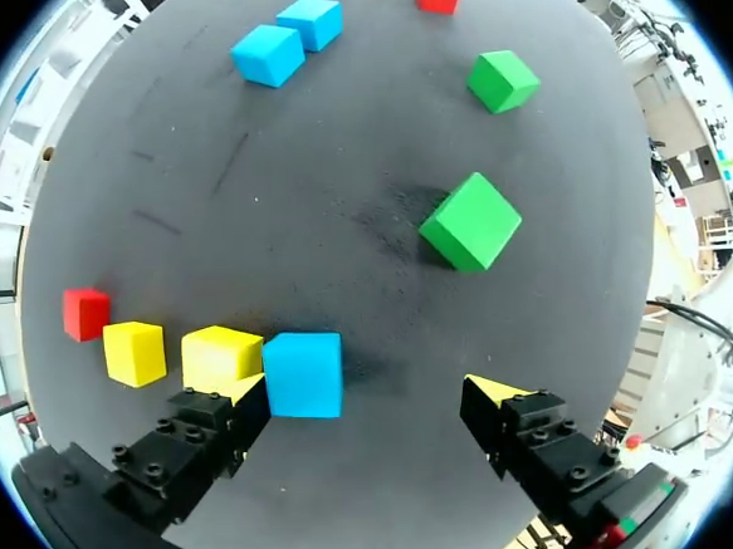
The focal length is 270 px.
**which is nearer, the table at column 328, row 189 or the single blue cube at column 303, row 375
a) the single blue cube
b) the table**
a)

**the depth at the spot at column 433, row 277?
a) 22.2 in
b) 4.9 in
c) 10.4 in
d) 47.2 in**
b)

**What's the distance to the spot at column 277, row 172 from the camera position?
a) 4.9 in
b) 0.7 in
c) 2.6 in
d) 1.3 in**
a)

